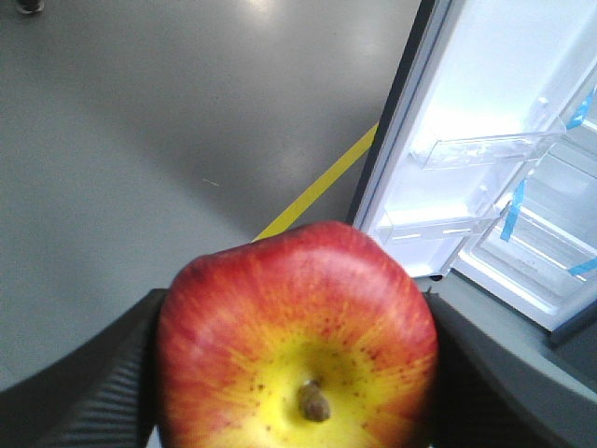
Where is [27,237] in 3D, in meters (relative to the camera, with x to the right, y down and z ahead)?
(-0.842, 0.091, 1.456)

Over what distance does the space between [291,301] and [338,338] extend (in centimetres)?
1.4

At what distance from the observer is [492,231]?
137.7 centimetres

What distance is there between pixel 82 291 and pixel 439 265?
3.514 feet

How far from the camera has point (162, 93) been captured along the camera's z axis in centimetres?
193.5

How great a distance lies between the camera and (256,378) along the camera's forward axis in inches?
3.83

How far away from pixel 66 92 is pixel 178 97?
17.33 inches

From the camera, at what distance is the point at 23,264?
140.0 centimetres

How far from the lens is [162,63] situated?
2057mm

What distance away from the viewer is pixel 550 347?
1405 millimetres

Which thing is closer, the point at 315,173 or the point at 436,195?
the point at 436,195

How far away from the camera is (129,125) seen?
1802mm

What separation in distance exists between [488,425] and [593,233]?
1.65m

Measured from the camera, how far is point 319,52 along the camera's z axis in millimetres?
2227

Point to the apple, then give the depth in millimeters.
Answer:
(298, 317), 100 millimeters

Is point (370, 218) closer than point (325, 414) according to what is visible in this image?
No

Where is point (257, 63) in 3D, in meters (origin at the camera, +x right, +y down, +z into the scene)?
(-0.178, -0.668, 2.127)

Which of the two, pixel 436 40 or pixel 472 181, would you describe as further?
pixel 472 181
